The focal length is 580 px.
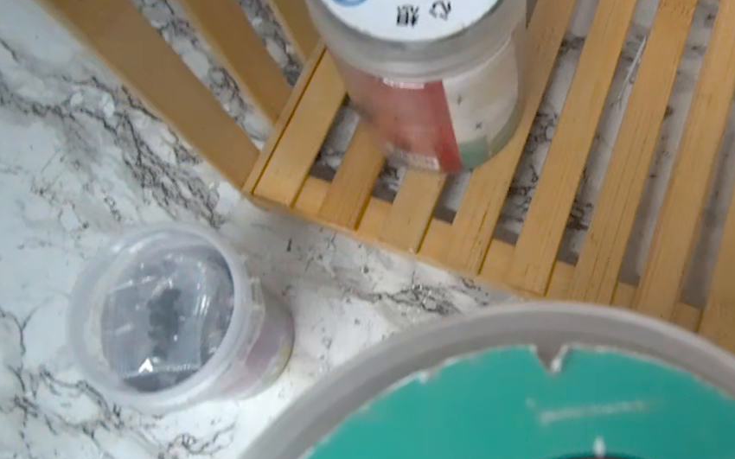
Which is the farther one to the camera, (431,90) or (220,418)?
(220,418)

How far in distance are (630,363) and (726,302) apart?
0.219 meters

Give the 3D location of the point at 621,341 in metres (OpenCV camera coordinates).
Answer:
(0.028, 0.011, 0.059)

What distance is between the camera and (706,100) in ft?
0.872

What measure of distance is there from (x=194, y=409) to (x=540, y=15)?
0.825ft

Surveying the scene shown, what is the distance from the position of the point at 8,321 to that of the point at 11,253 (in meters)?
0.033

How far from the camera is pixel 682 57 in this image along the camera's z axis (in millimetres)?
296

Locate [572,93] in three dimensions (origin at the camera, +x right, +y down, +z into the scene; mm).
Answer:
(104, -65, 285)

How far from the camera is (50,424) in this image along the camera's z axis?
313 millimetres

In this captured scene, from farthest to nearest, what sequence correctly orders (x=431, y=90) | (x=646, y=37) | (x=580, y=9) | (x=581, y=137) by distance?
1. (x=580, y=9)
2. (x=646, y=37)
3. (x=581, y=137)
4. (x=431, y=90)

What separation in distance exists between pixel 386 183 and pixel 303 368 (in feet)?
0.310

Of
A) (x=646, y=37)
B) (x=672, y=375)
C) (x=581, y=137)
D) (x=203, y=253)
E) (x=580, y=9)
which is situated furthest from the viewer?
(x=580, y=9)

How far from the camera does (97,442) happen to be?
305 millimetres

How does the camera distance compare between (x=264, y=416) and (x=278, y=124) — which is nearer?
(x=264, y=416)

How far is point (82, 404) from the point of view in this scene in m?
0.313

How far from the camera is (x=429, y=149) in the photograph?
0.879 ft

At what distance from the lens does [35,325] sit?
13.11 inches

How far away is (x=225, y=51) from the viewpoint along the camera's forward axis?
0.273m

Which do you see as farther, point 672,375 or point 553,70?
point 553,70

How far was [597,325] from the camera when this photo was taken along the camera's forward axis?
0.197 feet

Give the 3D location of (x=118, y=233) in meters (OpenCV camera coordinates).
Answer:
(-0.118, 0.004, 0.340)

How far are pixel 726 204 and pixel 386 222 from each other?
6.73 inches

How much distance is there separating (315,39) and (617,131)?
160mm
